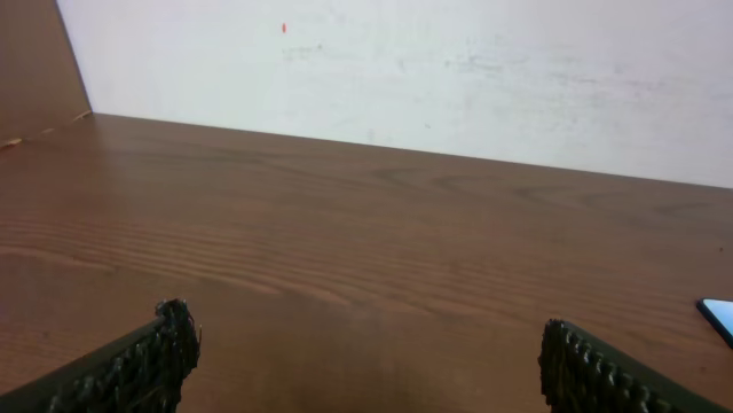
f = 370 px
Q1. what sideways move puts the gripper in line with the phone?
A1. right by 12.7 inches

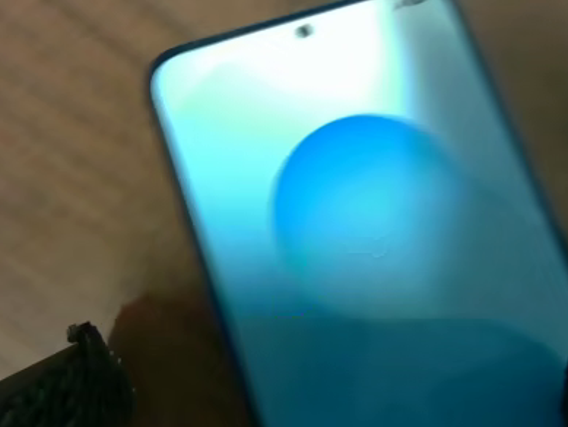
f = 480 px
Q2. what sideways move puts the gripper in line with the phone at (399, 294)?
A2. right by 0.5 inches

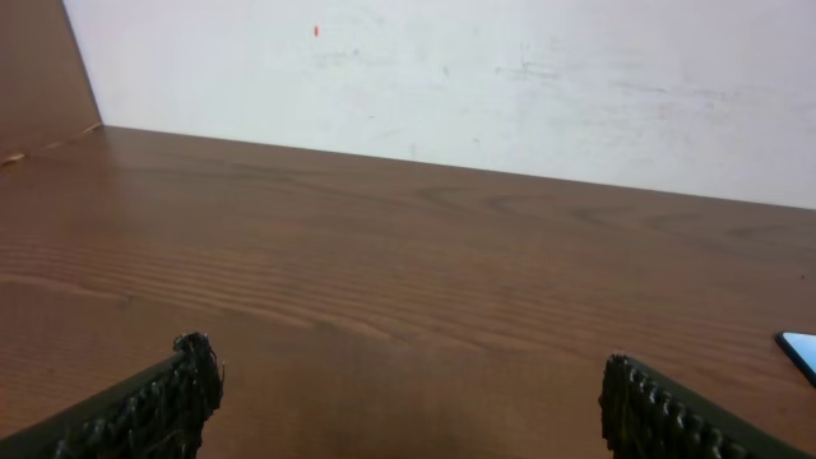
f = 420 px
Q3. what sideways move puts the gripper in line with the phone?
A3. right by 12.7 inches

